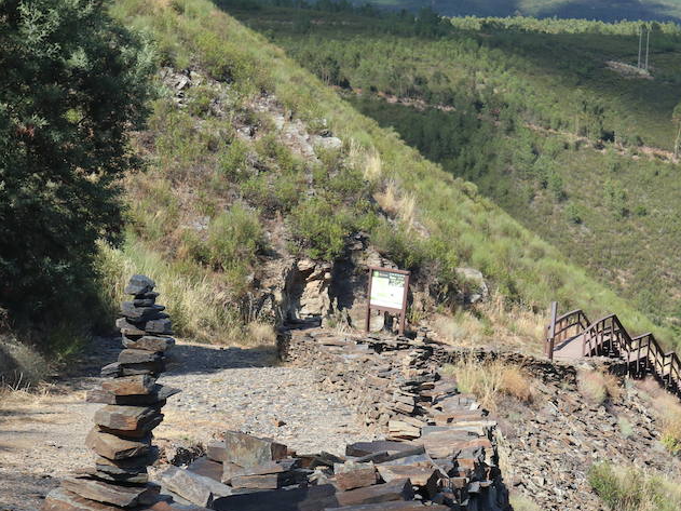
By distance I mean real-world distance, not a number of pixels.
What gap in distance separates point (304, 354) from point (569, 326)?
717 cm

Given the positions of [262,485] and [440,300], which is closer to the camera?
[262,485]

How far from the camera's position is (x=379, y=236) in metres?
20.0

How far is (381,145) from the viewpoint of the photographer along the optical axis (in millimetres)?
26549

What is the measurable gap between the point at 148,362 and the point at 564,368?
461 inches

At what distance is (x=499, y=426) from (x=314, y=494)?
298 inches

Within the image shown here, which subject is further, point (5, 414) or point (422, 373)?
point (422, 373)

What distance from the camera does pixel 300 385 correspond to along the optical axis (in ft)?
45.0

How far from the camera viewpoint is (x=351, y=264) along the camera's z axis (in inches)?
776

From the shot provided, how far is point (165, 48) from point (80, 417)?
14.4 meters

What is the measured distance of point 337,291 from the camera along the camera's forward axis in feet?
64.0

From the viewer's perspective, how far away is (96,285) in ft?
50.7

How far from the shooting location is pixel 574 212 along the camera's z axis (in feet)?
207

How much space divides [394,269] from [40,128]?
234 inches

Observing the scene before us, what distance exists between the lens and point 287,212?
19994mm

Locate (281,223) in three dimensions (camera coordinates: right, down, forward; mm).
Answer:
(-1172, -655, 19797)

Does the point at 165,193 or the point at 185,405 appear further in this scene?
the point at 165,193

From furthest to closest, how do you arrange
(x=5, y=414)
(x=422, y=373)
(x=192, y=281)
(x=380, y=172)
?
(x=380, y=172) → (x=192, y=281) → (x=422, y=373) → (x=5, y=414)

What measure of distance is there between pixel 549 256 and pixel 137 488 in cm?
2287

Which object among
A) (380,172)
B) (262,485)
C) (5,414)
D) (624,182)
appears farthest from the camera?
(624,182)

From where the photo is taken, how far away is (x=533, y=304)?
21.9 m

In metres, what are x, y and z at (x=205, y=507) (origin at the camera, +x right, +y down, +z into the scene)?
(-0.76, 1.44, 5.52)

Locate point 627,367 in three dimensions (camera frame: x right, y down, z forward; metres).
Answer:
(6.10, 2.39, 19.45)
